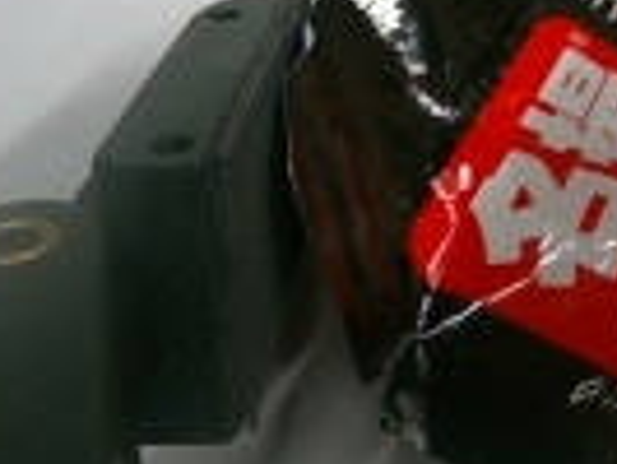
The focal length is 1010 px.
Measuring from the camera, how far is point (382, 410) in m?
0.094

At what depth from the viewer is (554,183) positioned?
0.102 m

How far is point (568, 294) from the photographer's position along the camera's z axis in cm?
9.6

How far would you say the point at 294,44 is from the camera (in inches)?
3.72

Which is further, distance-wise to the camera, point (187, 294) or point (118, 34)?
point (118, 34)

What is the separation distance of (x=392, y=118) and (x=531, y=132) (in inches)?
0.65

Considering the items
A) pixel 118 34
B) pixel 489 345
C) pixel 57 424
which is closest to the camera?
pixel 57 424

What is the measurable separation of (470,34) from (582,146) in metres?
0.018

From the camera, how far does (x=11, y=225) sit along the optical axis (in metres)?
0.078

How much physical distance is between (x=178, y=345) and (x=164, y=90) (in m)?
0.021

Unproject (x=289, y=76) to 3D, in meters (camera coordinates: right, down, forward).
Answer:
(-0.001, -0.014, 0.091)

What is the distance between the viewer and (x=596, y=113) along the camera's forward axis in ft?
0.359

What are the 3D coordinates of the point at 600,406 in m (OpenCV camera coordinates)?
(0.028, 0.017, 0.095)

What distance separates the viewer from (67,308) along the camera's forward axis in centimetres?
6.9

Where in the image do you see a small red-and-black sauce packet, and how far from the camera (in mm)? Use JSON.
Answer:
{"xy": [582, 206], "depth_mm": 100}

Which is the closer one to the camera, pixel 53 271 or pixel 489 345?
pixel 53 271

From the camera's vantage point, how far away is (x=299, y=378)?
0.106m
